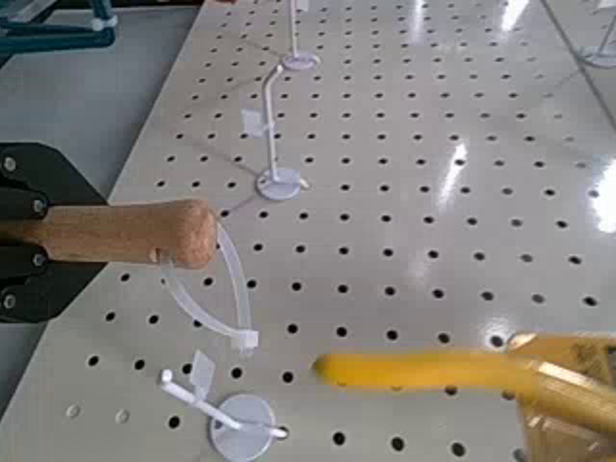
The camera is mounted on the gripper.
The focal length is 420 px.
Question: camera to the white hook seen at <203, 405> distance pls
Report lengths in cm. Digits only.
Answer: 17.2

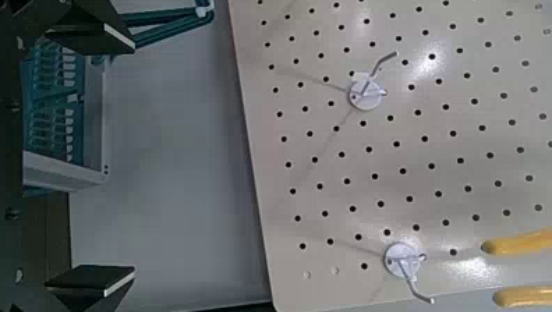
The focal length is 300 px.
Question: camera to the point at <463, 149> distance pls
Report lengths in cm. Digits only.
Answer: 30.4

